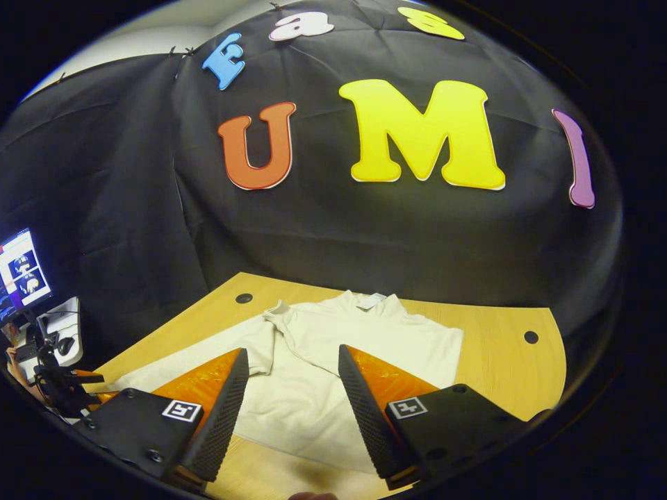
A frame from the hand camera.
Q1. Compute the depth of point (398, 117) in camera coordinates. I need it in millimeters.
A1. About 400 mm.

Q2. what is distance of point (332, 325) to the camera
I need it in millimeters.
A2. Roughly 507 mm from the viewpoint.

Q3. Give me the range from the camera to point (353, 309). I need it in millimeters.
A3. Roughly 563 mm.

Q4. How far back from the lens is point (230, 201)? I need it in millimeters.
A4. Approximately 684 mm.

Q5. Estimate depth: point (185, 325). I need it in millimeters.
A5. I'd say 498 mm.

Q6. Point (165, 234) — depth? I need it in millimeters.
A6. That's 717 mm.

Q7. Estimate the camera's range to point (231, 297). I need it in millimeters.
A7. The camera is 644 mm from point (231, 297).

